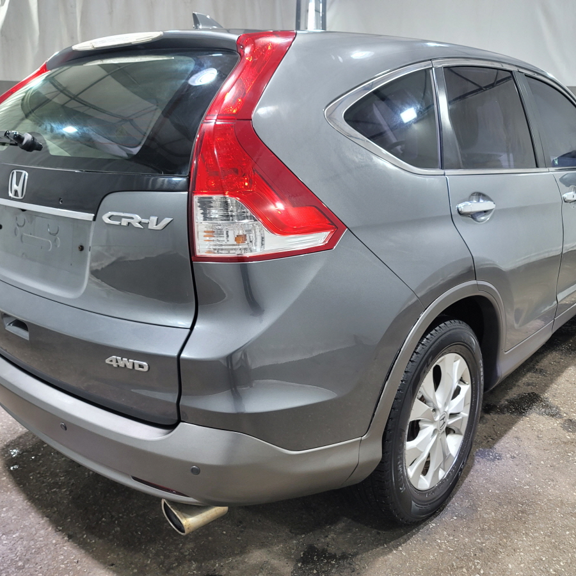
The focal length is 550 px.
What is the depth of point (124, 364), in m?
1.305
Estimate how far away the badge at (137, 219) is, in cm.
126.6
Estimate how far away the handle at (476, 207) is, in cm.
171.5
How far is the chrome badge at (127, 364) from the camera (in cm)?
130.9
